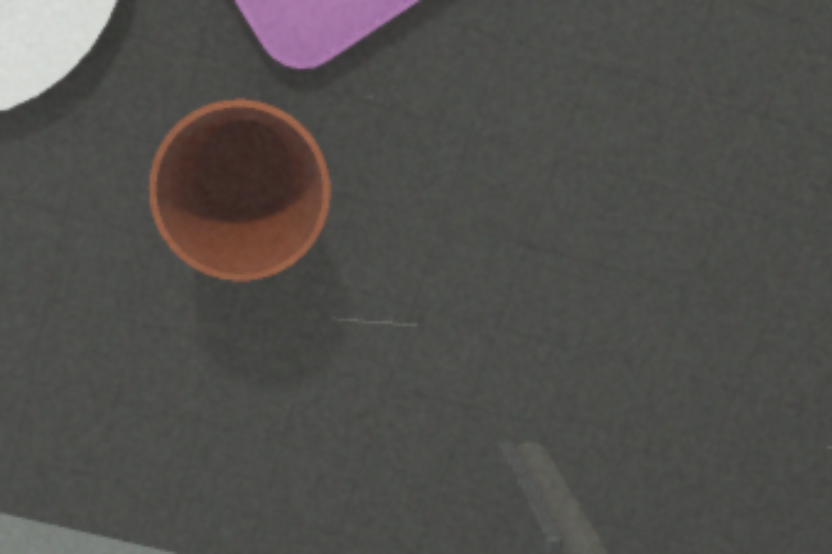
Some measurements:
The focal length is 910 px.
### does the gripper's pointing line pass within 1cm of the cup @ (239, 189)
No

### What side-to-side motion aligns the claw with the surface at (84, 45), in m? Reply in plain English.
The horizontal offset in the image from the tool tip to the surface at (84, 45) is 0.092m to the left.

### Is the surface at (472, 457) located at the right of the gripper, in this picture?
Yes

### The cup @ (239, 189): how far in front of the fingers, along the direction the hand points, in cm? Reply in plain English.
Along the tool axis, the cup @ (239, 189) sits beyond the tool tip by 36.6cm.

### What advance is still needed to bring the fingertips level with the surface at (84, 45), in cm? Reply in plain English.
Counting only the direction the gripper points, the surface at (84, 45) is ahead of the jaw tips by 34.7cm.

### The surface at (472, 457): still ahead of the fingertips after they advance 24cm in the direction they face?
Yes

